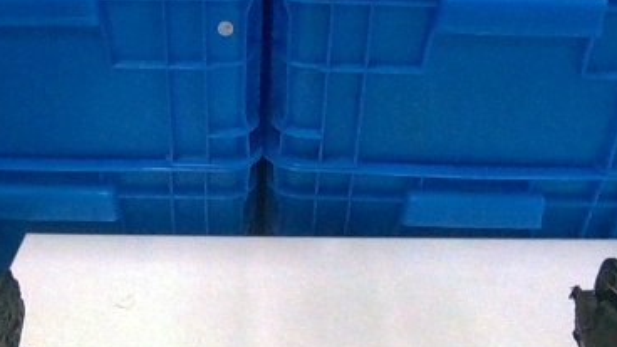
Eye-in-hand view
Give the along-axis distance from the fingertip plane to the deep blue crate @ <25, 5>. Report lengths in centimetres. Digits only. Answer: 33.2
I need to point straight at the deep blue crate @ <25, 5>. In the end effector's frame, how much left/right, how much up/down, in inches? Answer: 5.7 to the left / 2.8 down
